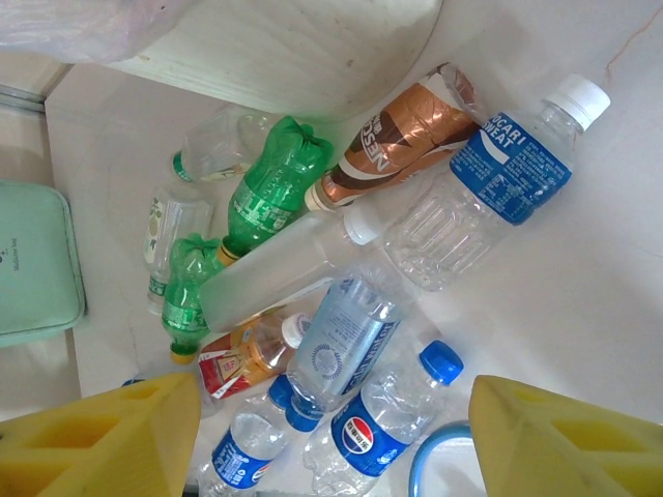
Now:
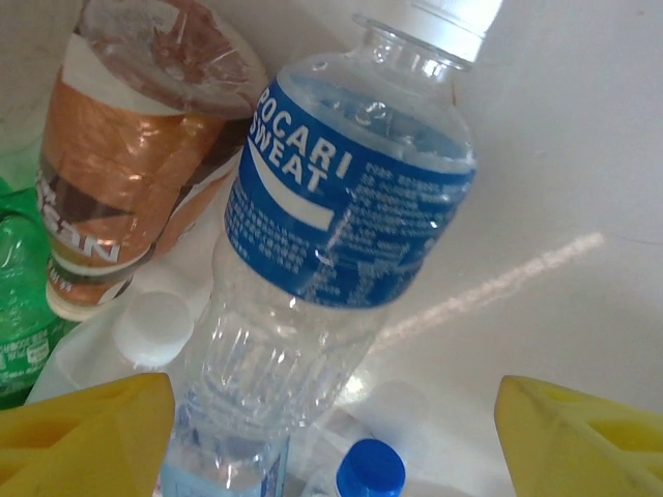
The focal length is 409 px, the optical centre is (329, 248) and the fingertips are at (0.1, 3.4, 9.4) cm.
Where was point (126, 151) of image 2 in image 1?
[431, 117]
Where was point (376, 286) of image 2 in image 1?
[511, 200]
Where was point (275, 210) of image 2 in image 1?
[484, 153]
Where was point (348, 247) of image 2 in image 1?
[508, 174]
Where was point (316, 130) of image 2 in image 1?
[515, 126]
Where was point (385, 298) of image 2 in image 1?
[510, 214]
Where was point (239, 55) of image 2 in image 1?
[478, 106]
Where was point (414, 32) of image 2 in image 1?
[565, 109]
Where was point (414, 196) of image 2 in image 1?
[543, 162]
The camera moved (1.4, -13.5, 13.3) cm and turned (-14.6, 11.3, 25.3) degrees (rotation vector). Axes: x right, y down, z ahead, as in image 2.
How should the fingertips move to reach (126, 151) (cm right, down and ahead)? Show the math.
Match in image 1: (431, 117)
Lens distortion: small
With the camera's turn undone = (431, 117) rotated by (14.6, -11.3, -25.3) degrees = (261, -23)
Parallax in y = -23 − 151 = -174 px
Pixels from centre = -23 − 248 = -271 px
Depth = (focal length × move down − pixels from centre × move ahead) ÷ parallax = (409 × (-13.5) − (-271) × 13.3) ÷ (-174) = (-5521.5 − (-3604.3)) ÷ (-174) = -1917.2 ÷ (-174) = 11.0 cm
Right of the camera = (x − centre x) × depth ÷ focal length = (126 − 329) × 11.0 ÷ 409 = -5.5 cm
Down from the camera = (y − centre y) × depth ÷ focal length = (151 − 248) × 11.0 ÷ 409 = -2.6 cm
From the fingertips = (right, down, depth) − fingertips = (-5.5, -2.6, 11.0) − (0.1, 3.4, 9.4) = (-5.6, -6.0, 1.6) cm
Is that point where the fingertips would close? no
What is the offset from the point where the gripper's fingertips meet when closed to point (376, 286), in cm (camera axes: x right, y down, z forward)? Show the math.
Match in image 1: (511, 200)
Lens distortion: small
With the camera's turn undone = (511, 200) rotated by (14.6, -11.3, -25.3) degrees = (373, 38)
Parallax in y = 38 − 286 = -248 px
Pixels from centre = 38 − 248 = -210 px
Depth = (focal length × move down − pixels from centre × move ahead) ÷ parallax = (409 × (-13.5) − (-210) × 13.3) ÷ (-248) = (-5521.5 − (-2793)) ÷ (-248) = -2728.5 ÷ (-248) = 11.0 cm
Right of the camera = (x − centre x) × depth ÷ focal length = (376 − 329) × 11.0 ÷ 409 = 1.3 cm
Down from the camera = (y − centre y) × depth ÷ focal length = (286 − 248) × 11.0 ÷ 409 = 1.0 cm
From the fingertips = (right, down, depth) − fingertips = (1.3, 1.0, 11.0) − (0.1, 3.4, 9.4) = (1.2, -2.4, 1.6) cm
Is that point where the fingertips would close? no
